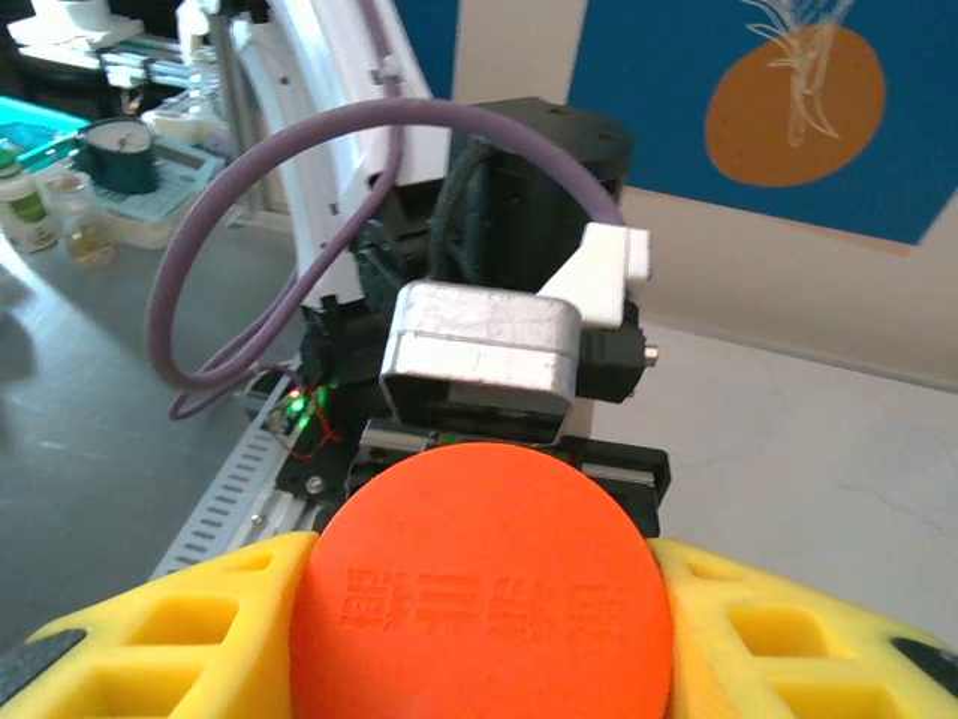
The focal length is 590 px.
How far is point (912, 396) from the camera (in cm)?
65.7
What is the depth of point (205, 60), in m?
1.006
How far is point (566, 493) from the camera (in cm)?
8.1
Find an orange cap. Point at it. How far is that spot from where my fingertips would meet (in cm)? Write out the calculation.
Where the fingertips would meet: pixel (484, 570), depth ≈ 9.4 cm
Orange cap: pixel (481, 584), depth ≈ 7.5 cm
Forward = object depth - fingertip depth = 7.5 - 9.4 = -1.9 cm
Right of the fingertips ≈ -0.1 cm
Down from the fingertips ≈ -0.5 cm
Straight-line distance = √(forward² + right² + down²) = √((-1.9)² + (-0.1)² + (-0.5)²) = 2.0 cm
